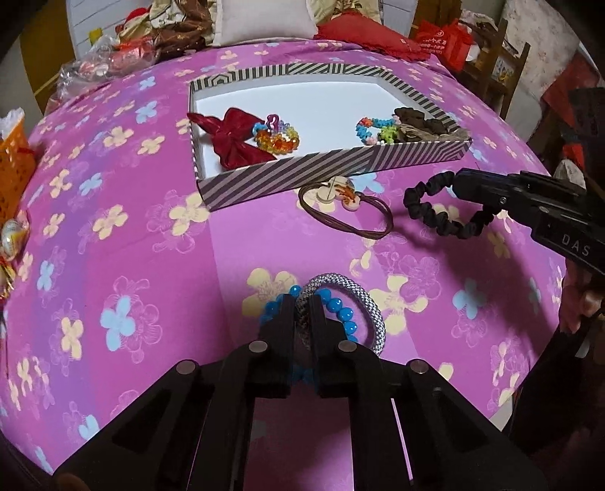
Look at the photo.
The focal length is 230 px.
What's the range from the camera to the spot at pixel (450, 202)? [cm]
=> 20.8 centimeters
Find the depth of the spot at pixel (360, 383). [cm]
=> 6.1 centimeters
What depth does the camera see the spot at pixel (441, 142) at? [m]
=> 0.201 meters
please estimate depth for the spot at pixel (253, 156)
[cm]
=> 19.0 centimeters
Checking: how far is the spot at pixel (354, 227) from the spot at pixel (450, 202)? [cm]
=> 12.7 centimeters
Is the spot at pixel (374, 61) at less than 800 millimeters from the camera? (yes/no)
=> yes
